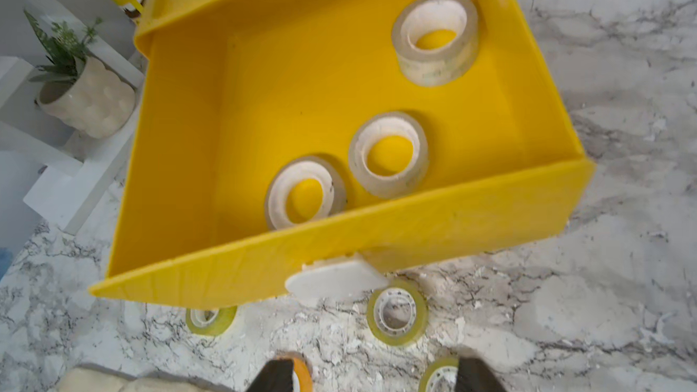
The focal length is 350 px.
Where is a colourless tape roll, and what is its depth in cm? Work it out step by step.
Position in the image: (443, 10)
Opposite edges: (395, 51), (477, 27)
Size in pixels = sqrt((477 - 395)**2 + (51 - 27)**2) = 85 px
Physical size ~ 4.3 cm
Depth = focal length * physical size / size in pixels = 350 * 4.3 / 85 = 17.7 cm
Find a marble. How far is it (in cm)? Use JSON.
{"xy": [668, 331], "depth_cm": 23.8}
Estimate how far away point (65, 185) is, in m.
0.529
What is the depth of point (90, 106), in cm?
50.1
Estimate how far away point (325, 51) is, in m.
0.226
